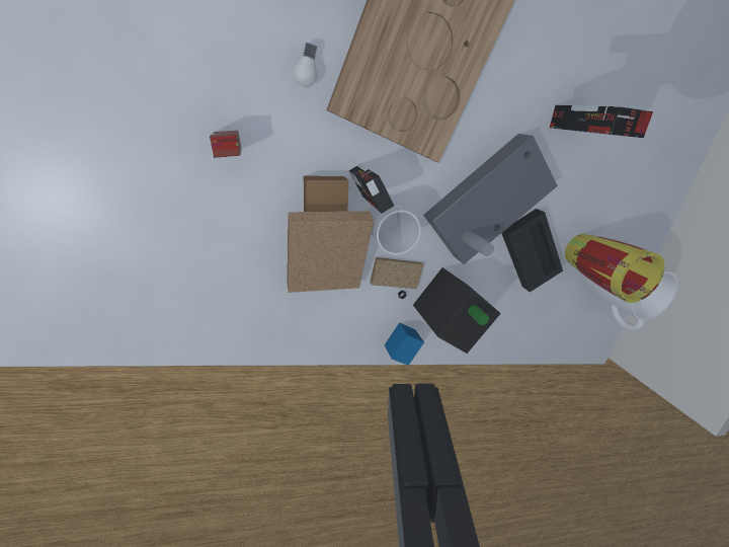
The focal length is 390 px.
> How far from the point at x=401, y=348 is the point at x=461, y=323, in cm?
9.3
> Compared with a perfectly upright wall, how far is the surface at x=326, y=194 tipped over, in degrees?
90
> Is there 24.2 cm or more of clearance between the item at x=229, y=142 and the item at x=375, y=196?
no
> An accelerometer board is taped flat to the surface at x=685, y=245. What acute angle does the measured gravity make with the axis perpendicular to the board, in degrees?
90
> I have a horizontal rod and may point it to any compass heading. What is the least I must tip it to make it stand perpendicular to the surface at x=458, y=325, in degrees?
90
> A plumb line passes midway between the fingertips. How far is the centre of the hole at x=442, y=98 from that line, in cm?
18.0
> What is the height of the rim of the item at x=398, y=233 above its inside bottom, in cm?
5.6
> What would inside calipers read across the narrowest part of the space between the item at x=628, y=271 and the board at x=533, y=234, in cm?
1.6
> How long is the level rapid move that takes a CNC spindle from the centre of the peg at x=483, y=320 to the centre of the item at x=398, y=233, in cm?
12.9
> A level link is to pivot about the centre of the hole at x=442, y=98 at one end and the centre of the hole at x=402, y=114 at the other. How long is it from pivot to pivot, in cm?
4.6
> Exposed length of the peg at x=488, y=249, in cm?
4.6
